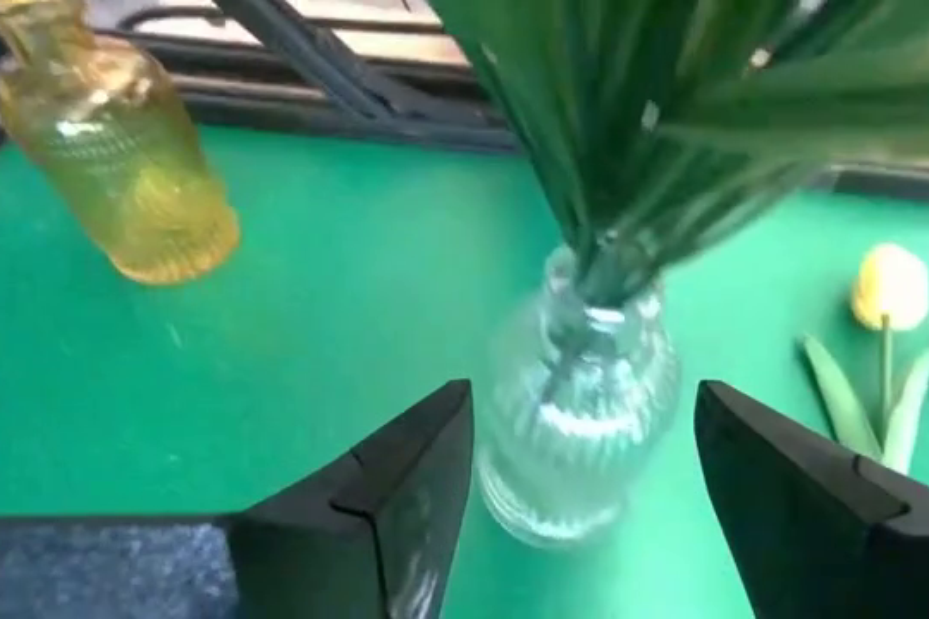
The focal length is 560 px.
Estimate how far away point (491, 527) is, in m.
0.22
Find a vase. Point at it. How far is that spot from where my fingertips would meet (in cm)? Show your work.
Where the fingertips would meet: at (588, 407), depth ≈ 10.9 cm
Vase: at (86, 102), depth ≈ 21.8 cm
Forward = object depth − fingertip depth = 21.8 − 10.9 = 10.9 cm
Right of the fingertips ≈ -19.0 cm
Down from the fingertips ≈ -10.3 cm
Distance = √(forward² + right² + down²) = √(10.9² + (-19.0)² + (-10.3)²) = 24.2 cm
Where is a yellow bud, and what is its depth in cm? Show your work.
Position in the image: (893, 277)
Edge pixels: (891, 245), (891, 324)
Size in the image = 324 − 245 = 79 px
Real size ≈ 4.1 cm
Depth = focal length × real size ÷ size in the image = 560 × 4.1 ÷ 79 = 29.1 cm
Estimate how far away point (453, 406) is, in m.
0.09
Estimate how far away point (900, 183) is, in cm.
35.8
